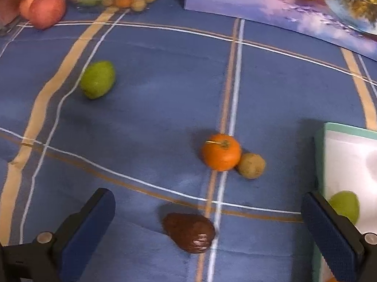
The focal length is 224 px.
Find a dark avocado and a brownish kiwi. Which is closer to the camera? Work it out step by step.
Dark avocado: pixel (189, 232), depth ~ 16.3 cm
Brownish kiwi: pixel (250, 165), depth ~ 20.1 cm
Depths: 16.3 < 20.1
Closer to the camera: dark avocado
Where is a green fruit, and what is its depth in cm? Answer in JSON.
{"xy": [97, 79], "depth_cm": 22.7}
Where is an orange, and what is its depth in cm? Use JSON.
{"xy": [221, 152], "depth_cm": 19.8}
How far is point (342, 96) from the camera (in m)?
0.274
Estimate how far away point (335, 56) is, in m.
0.324
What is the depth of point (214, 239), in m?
0.183
